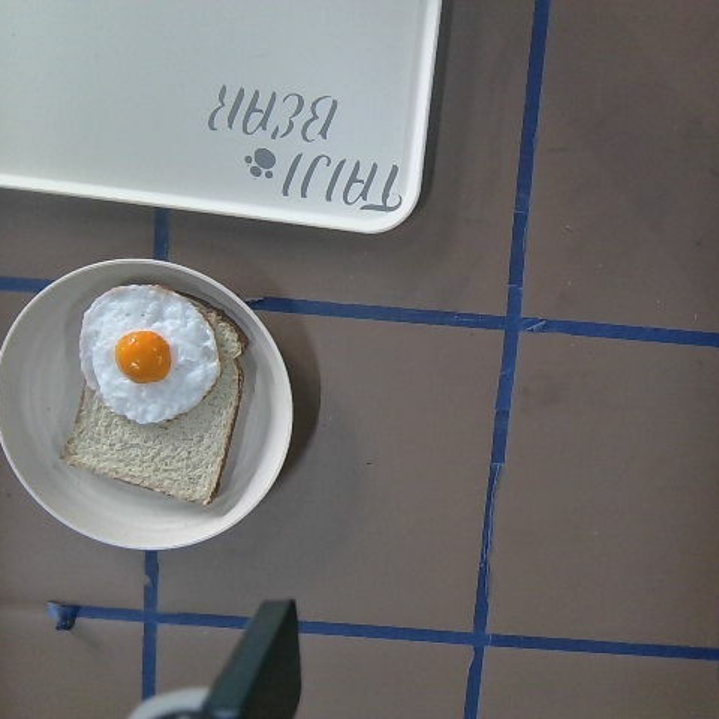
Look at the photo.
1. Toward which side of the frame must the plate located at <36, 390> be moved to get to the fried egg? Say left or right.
right
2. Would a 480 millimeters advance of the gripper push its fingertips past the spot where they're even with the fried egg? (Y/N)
Y
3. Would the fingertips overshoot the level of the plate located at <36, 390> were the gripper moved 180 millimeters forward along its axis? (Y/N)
N
